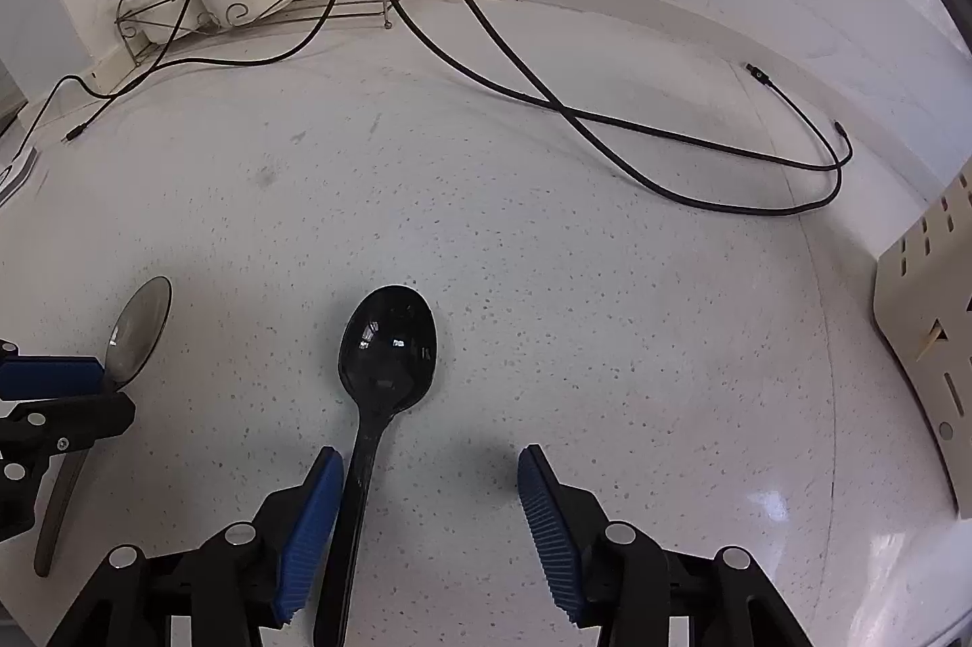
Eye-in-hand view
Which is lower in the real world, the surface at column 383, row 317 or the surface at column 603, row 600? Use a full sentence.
Of the surface at column 383, row 317 and the surface at column 603, row 600, the surface at column 383, row 317 is lower.

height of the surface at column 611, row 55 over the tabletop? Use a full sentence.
Measured up from the tabletop, the surface at column 611, row 55 is at 0.0 inches.

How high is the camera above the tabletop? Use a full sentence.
The lens's height over the tabletop is 5.3 inches.

